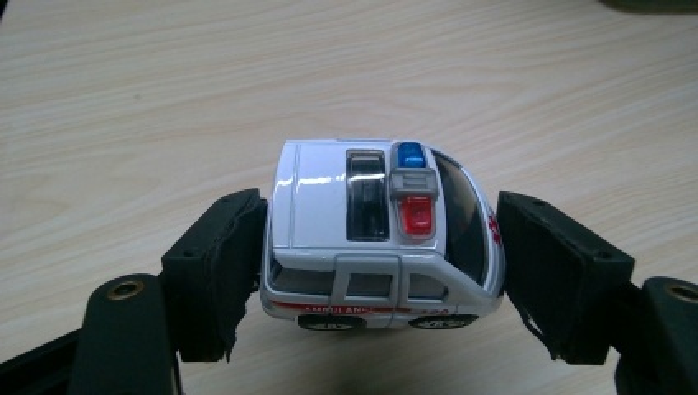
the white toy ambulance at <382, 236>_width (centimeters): 5.3
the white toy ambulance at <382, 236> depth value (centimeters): 7.4
